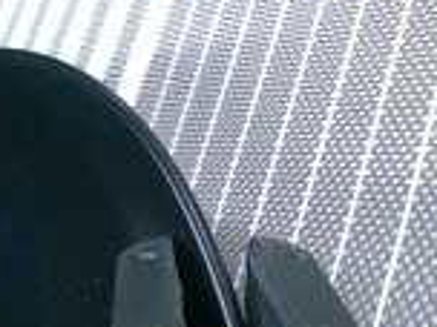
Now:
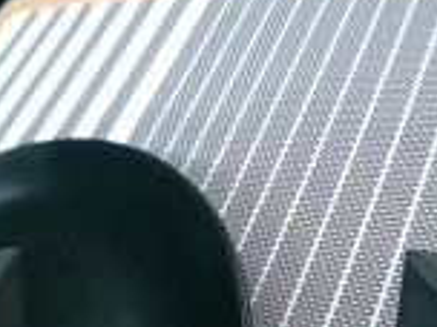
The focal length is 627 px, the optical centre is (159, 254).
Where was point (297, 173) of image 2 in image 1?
[389, 19]
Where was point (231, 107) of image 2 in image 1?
out of view
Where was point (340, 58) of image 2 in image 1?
out of view
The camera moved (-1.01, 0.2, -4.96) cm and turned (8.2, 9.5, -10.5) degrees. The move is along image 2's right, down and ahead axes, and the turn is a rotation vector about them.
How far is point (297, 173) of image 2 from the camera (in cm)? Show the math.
Match in image 1: (389, 19)
Lens distortion: small
Without the rotation = (389, 19) rotated by (-8.2, -9.5, 10.5) degrees = (298, 157)
Disparity in y = 157 - 173 = -16 px
Pixels from centre = 157 - 254 = -97 px
Depth = (focal length * move down - pixels from centre * move ahead) / disparity = (627 * 0.2 - (-97) * (-4.96)) / (-16) = (125.4 - 481.12) / (-16) = -355.72 / (-16) = 22.2 cm
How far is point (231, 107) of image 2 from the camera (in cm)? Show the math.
Match in image 1: out of view, so can't triangulate
Depth by eye ≈ 25.3 cm
